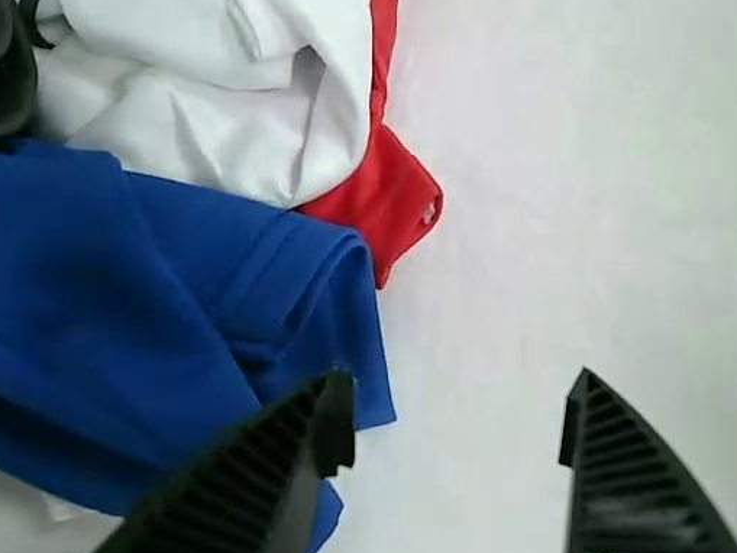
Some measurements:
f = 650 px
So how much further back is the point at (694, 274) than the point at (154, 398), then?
4.2 cm

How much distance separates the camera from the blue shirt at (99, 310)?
15.2 cm

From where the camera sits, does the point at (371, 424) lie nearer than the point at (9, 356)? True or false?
false

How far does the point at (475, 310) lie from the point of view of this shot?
20.2 cm

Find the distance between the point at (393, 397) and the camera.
19.8 cm

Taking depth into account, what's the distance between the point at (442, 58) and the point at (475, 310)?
8.8 cm

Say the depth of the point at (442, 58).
22.4 cm

